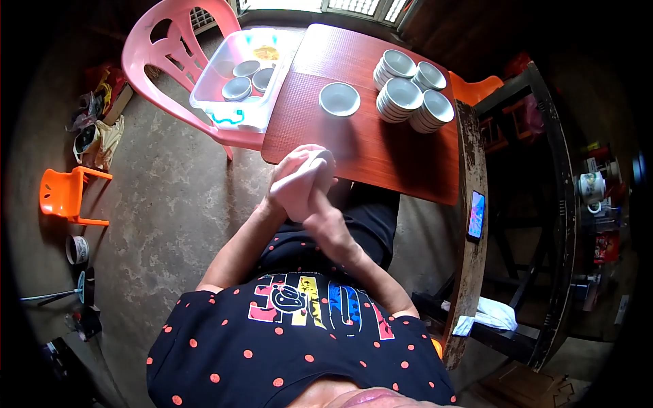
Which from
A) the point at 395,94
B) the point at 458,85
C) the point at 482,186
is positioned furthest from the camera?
the point at 458,85

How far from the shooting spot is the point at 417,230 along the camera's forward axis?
44.12 inches

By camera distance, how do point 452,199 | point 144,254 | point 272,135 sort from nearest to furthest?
1. point 272,135
2. point 452,199
3. point 144,254

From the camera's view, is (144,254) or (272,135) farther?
(144,254)

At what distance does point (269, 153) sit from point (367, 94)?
33.3cm

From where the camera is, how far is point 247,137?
2.031 ft

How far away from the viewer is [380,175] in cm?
52.0

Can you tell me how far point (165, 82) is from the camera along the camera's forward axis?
37.56 inches

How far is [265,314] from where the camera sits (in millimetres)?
220

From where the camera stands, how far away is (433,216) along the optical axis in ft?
3.758

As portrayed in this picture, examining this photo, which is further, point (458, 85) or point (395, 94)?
point (458, 85)

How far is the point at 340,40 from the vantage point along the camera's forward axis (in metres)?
0.561

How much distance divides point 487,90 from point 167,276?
2.166 metres

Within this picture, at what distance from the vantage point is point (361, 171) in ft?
1.688

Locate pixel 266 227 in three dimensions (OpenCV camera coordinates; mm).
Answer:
(-101, 42, 339)

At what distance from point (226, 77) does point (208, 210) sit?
0.679 meters

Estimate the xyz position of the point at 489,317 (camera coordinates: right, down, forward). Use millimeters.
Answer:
(594, 420, 502)

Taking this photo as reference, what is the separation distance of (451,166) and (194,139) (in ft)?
4.121

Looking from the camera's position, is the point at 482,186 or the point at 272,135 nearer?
the point at 272,135

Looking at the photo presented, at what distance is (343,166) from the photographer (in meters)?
0.511

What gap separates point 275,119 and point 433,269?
43.94 inches

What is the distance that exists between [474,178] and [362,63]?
0.560 meters

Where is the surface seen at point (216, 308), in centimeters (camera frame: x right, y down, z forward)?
(-13.5, 13.0, 20.8)
